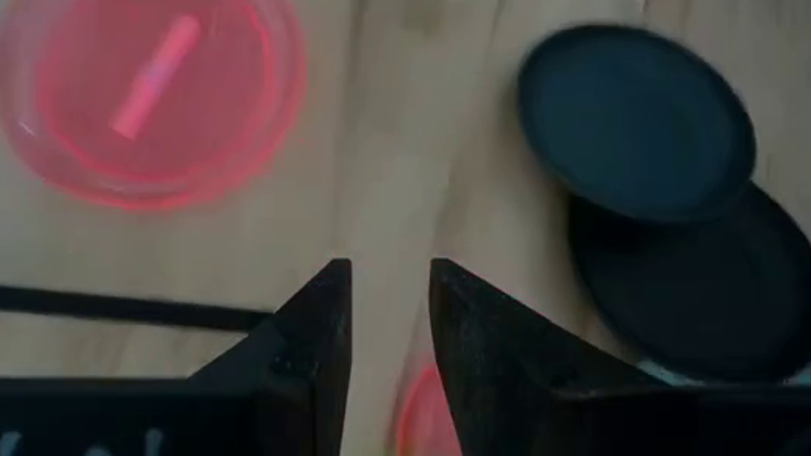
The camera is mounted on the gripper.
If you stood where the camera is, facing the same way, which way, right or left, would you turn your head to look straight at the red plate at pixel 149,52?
left
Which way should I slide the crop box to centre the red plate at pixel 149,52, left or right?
left
